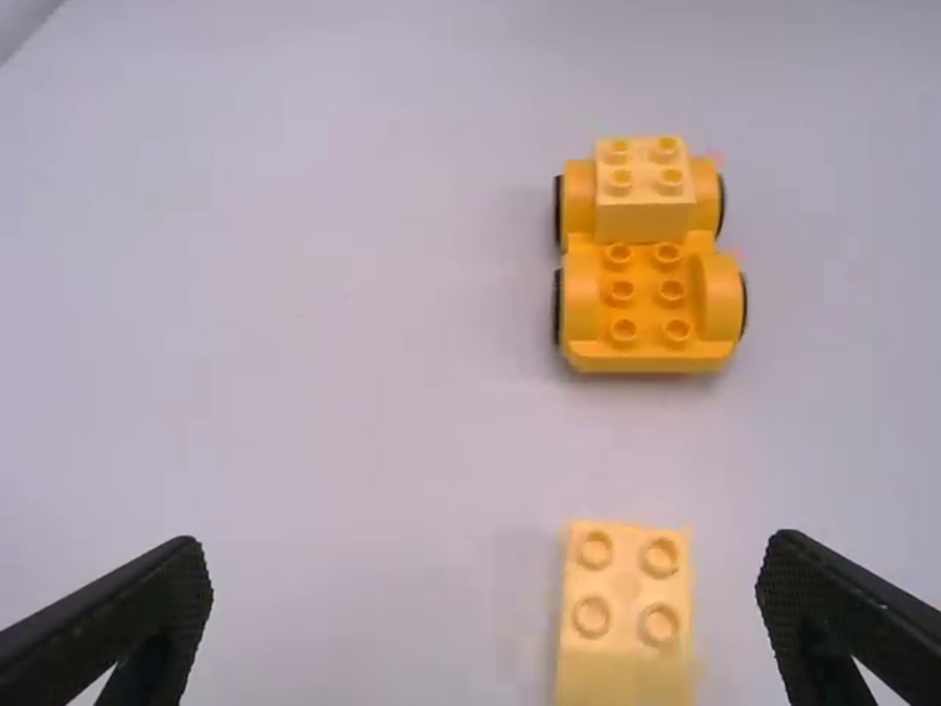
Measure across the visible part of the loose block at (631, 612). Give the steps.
Actual size ≈ 3.2 cm
Edges: (559, 612), (693, 612)
Size in pixels = 693 - 559 = 134 px
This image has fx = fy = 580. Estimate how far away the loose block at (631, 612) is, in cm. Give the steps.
Depth = focal length * actual size / size in pixels = 580 * 3.2 / 134 = 13.9 cm
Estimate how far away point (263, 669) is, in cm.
16.1
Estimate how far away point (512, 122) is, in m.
0.279
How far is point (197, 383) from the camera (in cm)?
21.6
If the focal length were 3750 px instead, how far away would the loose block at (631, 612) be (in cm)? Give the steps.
Depth = focal length * actual size / size in pixels = 3750 * 3.2 / 134 = 89.6 cm
